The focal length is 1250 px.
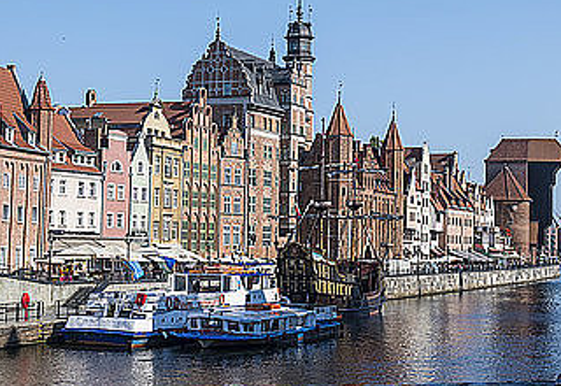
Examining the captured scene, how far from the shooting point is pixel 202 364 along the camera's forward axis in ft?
247

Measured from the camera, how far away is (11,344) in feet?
251

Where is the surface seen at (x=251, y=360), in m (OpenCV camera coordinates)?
(-1.83, 10.52, 78.93)

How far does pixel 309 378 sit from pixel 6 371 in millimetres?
16944

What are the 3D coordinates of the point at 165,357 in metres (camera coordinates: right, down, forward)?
(-7.13, 10.18, 77.69)

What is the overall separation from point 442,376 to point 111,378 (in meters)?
19.8

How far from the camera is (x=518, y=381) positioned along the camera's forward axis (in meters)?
72.1

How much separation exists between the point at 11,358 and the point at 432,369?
25323mm

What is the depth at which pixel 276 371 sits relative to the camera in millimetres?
74002

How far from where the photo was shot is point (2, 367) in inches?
2679

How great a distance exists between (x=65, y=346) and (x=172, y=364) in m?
8.90

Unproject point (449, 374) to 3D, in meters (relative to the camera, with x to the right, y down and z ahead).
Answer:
(9.97, 10.71, 74.88)

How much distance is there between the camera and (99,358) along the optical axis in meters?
74.6

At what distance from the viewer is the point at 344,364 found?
3098 inches

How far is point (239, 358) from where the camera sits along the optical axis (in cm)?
7945

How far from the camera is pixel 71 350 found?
77.9 metres

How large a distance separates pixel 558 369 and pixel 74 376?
30988mm
